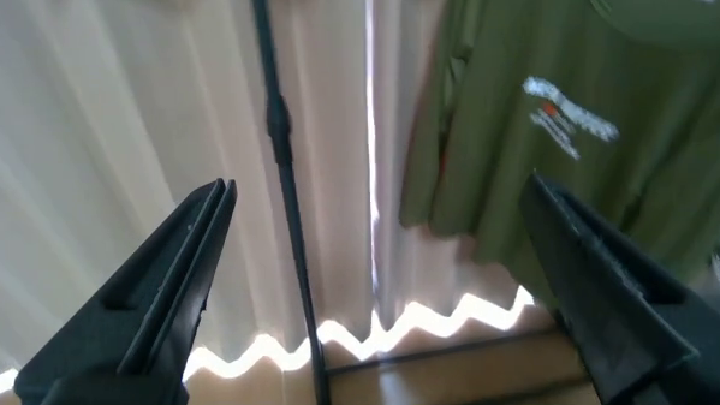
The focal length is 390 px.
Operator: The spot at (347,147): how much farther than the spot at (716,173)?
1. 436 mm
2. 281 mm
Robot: 2. 281 mm
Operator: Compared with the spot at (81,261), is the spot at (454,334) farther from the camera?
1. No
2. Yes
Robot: 2. Yes
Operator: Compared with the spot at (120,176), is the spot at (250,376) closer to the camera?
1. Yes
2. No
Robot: 2. No
